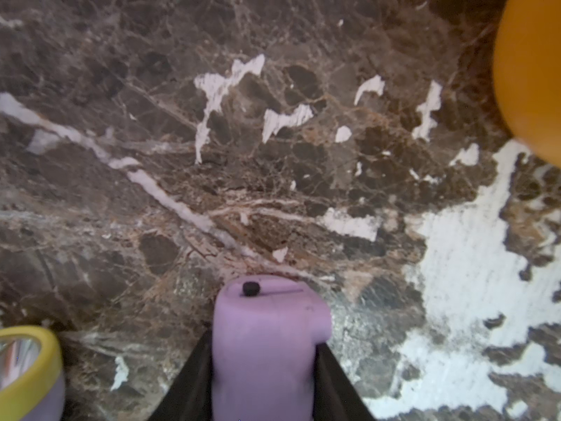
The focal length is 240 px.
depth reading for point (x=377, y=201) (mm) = 99
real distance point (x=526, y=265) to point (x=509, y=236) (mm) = 15
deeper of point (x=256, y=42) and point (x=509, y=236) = point (x=509, y=236)
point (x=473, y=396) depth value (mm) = 117
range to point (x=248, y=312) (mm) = 76
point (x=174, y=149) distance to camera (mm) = 89
